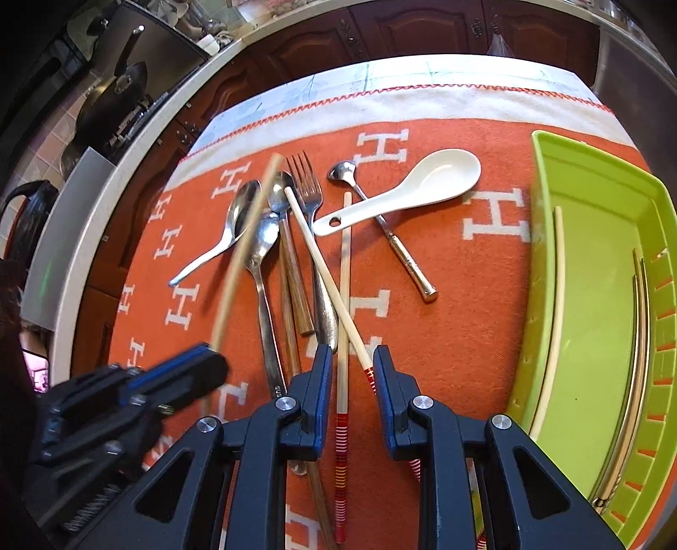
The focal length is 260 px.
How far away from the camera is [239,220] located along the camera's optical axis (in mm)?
214

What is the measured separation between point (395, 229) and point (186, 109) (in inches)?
24.72

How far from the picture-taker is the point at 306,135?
0.788 feet

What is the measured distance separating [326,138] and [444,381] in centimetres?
23.3

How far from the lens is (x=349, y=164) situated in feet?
0.64

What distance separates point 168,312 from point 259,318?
13.7cm

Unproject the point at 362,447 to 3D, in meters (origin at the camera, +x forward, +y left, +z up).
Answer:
(0.127, -0.006, -0.090)

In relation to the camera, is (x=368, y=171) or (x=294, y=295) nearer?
(x=294, y=295)

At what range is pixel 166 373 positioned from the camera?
0.09 m

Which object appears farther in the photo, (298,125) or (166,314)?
(298,125)

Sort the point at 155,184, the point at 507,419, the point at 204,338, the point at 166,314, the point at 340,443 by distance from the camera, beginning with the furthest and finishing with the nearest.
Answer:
the point at 155,184 > the point at 166,314 > the point at 204,338 > the point at 340,443 > the point at 507,419

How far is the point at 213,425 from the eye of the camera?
2.58 inches

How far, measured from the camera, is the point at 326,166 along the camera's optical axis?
211mm

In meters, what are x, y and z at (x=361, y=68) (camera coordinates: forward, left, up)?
(0.284, -0.015, 0.325)

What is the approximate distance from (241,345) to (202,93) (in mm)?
676

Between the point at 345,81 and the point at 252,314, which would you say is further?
the point at 345,81

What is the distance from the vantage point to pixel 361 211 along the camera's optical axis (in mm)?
152

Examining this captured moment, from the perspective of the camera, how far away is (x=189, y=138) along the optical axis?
0.46 metres

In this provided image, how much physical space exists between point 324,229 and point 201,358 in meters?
0.10

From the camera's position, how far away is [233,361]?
0.17 metres

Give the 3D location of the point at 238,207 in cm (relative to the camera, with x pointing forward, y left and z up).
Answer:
(21.8, 10.4, 7.3)

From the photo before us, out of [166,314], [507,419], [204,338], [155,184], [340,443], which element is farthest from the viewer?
[155,184]

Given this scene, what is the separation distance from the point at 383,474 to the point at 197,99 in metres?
0.77
